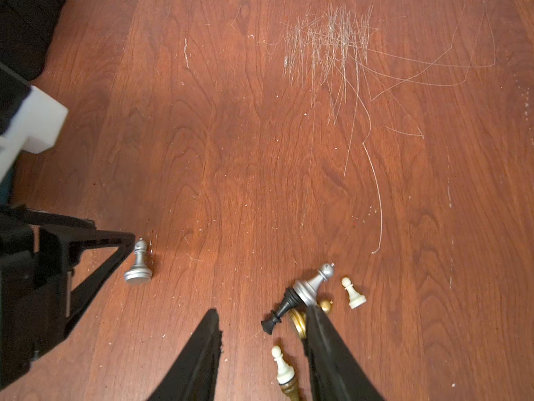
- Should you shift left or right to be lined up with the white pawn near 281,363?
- right
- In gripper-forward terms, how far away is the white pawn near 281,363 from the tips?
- ~0.054 m
